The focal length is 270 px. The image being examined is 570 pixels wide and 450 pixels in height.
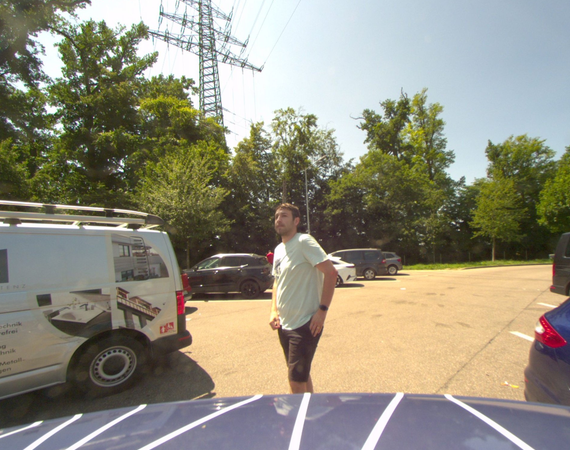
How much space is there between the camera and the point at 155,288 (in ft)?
11.3

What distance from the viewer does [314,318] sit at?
1.99m

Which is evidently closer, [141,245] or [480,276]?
[141,245]

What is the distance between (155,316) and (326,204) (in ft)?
81.7

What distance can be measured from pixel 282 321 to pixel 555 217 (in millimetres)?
33173

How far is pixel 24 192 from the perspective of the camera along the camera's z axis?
13148 millimetres

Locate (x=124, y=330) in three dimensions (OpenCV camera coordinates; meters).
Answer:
(-1.81, 1.21, 3.17)

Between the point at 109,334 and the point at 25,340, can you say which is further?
the point at 109,334

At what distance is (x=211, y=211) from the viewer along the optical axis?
19.6 metres

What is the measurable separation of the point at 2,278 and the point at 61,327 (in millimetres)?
656

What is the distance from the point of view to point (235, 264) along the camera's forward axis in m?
10.9

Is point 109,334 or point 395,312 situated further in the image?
point 395,312

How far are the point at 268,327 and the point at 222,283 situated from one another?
7.74 m

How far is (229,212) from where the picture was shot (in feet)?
78.4

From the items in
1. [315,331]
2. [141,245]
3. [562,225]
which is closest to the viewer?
[315,331]

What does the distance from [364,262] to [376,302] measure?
5.89m

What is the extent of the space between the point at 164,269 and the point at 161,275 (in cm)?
9

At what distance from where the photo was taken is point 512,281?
12153 millimetres

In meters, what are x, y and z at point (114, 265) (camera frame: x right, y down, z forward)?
(-1.93, 0.48, 3.29)

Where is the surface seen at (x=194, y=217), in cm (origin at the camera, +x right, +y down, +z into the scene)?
(-514, -39, 1651)

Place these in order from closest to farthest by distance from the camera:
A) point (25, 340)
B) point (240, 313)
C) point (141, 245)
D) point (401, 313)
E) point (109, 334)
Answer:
point (25, 340)
point (109, 334)
point (141, 245)
point (401, 313)
point (240, 313)

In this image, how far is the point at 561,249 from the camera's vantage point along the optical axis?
254 inches

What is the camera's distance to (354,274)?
11745mm
